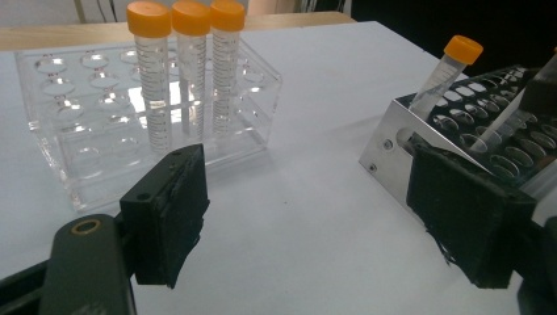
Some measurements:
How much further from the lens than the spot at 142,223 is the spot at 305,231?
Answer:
144 mm
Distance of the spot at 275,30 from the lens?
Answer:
452 mm
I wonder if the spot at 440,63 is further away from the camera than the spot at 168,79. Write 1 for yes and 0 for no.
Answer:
1
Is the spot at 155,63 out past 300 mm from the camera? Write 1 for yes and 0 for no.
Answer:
0
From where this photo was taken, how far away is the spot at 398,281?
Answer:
197 mm
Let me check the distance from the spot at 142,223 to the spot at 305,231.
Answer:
158 mm
